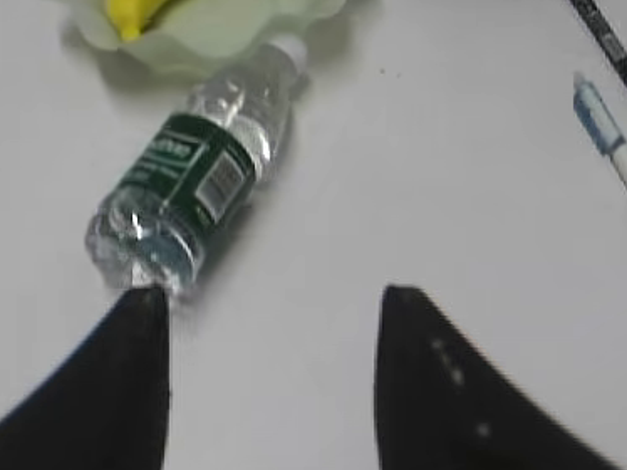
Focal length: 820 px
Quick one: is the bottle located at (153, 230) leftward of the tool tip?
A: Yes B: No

A

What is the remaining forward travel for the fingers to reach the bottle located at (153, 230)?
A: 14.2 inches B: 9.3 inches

B

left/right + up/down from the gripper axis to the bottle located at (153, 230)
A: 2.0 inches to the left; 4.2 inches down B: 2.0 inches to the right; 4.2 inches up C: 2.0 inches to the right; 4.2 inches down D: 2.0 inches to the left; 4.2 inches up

A

